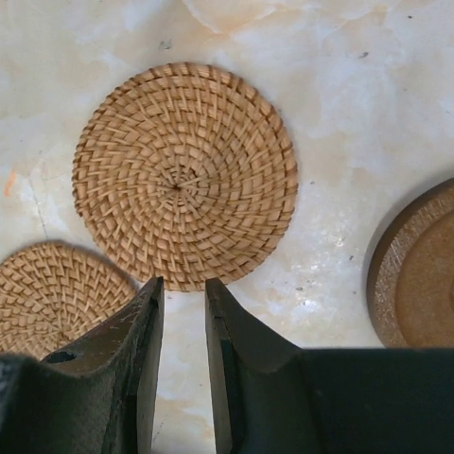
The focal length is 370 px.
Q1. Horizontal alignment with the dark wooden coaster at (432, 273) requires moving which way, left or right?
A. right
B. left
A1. A. right

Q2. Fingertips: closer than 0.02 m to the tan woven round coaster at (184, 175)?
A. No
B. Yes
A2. A. No

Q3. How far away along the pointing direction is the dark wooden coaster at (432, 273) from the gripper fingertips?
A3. 1.1 cm

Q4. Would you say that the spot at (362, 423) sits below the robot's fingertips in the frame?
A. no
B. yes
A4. B. yes

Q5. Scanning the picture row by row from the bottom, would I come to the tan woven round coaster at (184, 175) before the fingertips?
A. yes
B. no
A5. B. no

